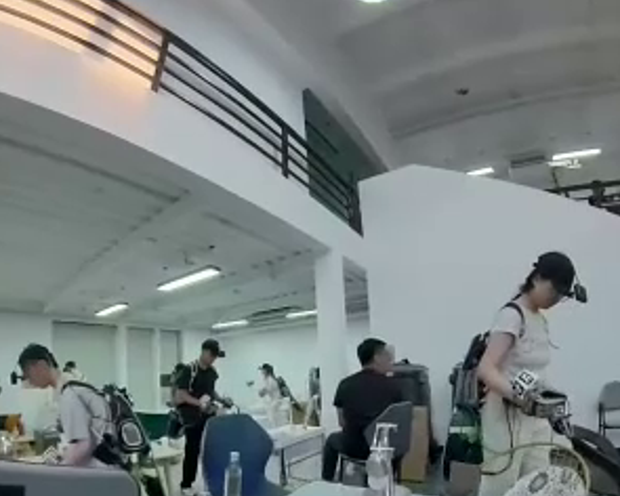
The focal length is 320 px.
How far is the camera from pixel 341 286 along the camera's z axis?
11.016ft

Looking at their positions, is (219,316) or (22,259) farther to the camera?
(219,316)

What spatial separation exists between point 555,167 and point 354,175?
3.973m

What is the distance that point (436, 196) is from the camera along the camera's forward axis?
12.129 ft

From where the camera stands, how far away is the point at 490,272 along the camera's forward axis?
308.7 cm

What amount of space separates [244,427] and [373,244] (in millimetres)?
2909

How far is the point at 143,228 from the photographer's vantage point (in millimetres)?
2973

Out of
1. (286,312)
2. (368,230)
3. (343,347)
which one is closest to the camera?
(343,347)

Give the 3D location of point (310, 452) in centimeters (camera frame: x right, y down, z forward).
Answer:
(1.5, 171.8, 231.5)

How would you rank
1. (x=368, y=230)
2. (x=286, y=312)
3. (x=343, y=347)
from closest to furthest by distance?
(x=343, y=347), (x=368, y=230), (x=286, y=312)

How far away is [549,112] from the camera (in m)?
4.965

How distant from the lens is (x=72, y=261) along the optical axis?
3578mm

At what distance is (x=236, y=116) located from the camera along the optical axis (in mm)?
2887

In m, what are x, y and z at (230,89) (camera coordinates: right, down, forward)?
(-0.709, -1.506, 2.984)

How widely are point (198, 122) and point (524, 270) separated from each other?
313.5cm

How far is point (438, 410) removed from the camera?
281.2 cm

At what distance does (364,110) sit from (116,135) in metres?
4.465

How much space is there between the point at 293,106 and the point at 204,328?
4084 millimetres

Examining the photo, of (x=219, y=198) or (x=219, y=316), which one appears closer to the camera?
(x=219, y=198)

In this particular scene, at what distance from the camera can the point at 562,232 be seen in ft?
9.315

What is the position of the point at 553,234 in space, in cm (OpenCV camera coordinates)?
(240.9, -28.5, 287.4)

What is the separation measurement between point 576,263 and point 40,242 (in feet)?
18.201

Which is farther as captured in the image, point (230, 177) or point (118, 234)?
point (118, 234)
